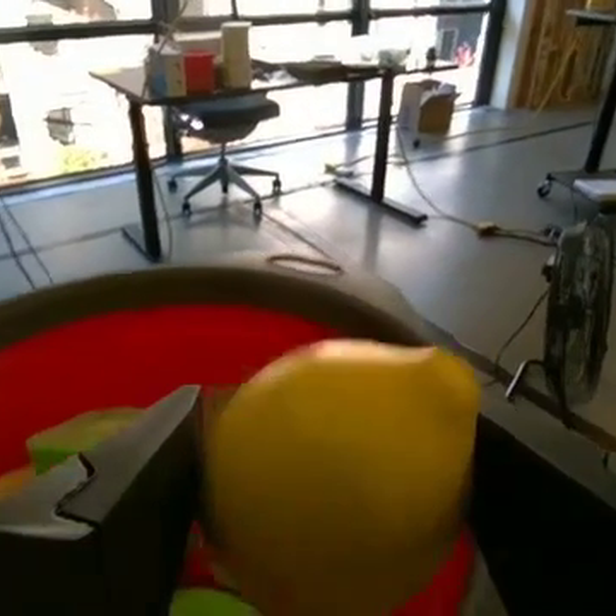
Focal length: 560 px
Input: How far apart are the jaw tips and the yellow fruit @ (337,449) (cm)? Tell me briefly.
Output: It measures 3.2 centimetres.
